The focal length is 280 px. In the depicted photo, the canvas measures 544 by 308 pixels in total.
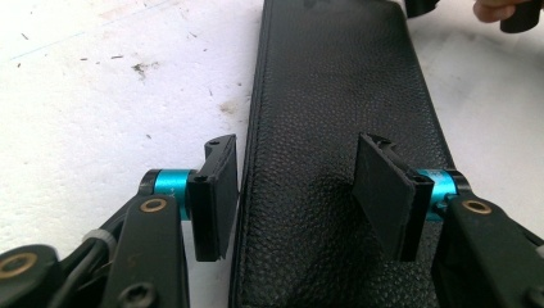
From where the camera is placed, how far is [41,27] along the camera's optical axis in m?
0.146

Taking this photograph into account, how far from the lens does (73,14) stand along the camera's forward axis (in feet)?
0.513

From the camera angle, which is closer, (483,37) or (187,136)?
(187,136)

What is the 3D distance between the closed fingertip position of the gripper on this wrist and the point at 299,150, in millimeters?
9

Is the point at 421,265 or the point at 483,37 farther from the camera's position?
the point at 483,37

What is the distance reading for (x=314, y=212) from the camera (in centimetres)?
10.0

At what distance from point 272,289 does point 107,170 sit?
0.079 m

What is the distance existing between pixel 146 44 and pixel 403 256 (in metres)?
0.159

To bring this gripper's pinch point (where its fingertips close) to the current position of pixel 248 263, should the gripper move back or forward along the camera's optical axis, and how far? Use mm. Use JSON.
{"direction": "back", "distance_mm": 26}

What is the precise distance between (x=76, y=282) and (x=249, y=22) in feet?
0.571

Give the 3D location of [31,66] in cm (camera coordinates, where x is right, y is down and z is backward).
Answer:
(-11.5, -4.2, -13.1)

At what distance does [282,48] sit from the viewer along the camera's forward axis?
0.164m

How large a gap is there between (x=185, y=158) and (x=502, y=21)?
264 mm

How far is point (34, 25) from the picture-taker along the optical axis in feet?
0.480

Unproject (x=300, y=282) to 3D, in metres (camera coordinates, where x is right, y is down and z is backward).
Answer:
(0.009, 0.040, -0.087)

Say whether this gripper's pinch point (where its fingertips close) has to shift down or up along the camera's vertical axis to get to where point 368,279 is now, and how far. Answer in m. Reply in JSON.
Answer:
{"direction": "down", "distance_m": 0.033}

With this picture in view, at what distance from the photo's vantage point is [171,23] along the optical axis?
16.8 centimetres

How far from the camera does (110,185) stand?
0.354ft

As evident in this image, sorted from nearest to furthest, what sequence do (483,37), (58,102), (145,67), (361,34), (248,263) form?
1. (248,263)
2. (58,102)
3. (145,67)
4. (361,34)
5. (483,37)

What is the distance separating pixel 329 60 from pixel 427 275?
0.396ft

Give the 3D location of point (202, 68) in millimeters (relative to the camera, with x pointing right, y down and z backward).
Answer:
(-38, -47, -152)

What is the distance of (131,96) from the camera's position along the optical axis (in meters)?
0.133

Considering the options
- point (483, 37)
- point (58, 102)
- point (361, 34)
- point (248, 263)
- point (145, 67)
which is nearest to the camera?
point (248, 263)

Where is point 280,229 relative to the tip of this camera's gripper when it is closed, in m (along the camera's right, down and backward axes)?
(-0.007, 0.018, 0.018)

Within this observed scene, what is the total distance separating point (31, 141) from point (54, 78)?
0.118 feet

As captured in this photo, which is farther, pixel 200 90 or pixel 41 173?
pixel 200 90

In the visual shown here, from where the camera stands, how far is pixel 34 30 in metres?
0.144
